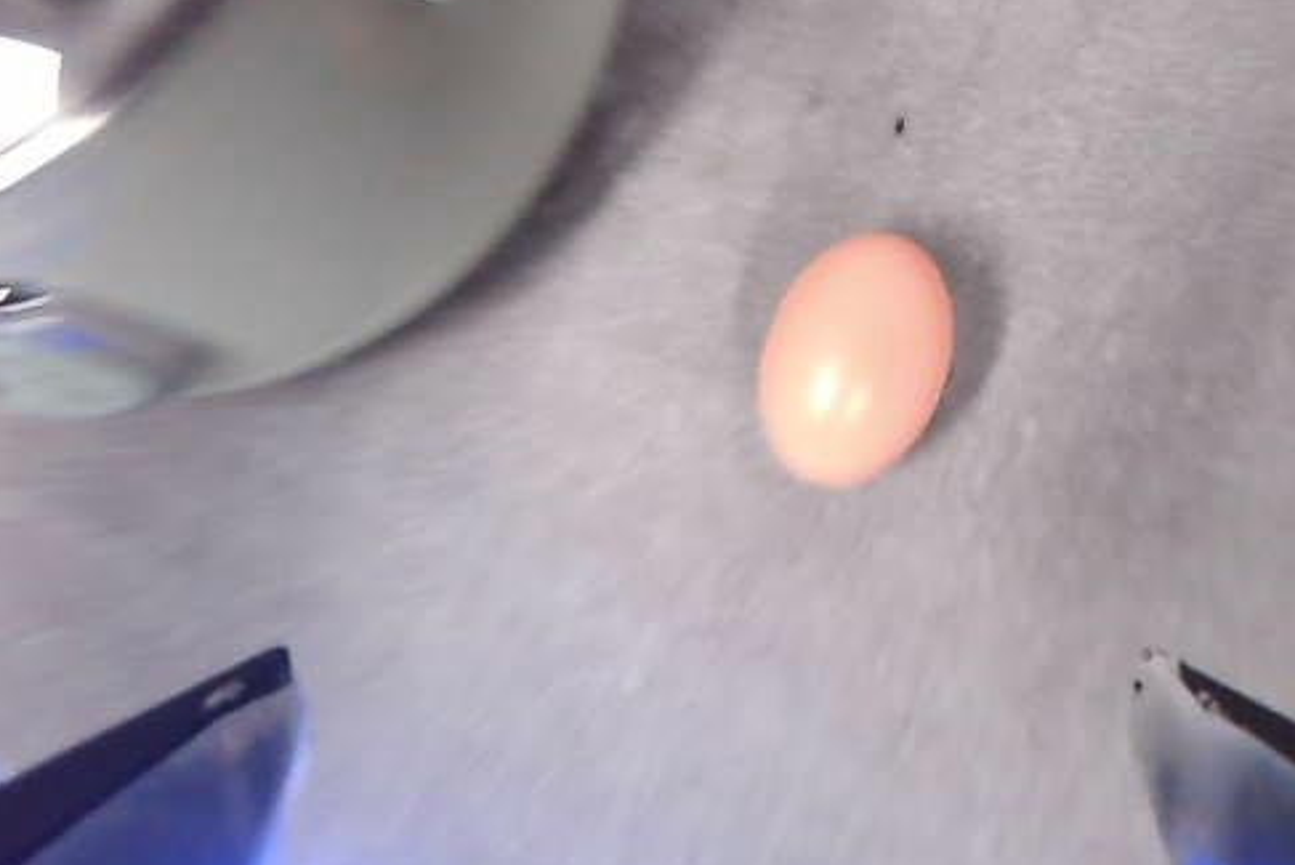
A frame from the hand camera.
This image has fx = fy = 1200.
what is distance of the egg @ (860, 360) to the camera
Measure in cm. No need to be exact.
27 cm
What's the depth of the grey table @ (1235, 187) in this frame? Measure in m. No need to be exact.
0.29 m
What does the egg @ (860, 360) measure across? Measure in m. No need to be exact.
0.04 m
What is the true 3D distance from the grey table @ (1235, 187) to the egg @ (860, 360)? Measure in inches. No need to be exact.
4 in
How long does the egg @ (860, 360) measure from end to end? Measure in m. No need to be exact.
0.06 m
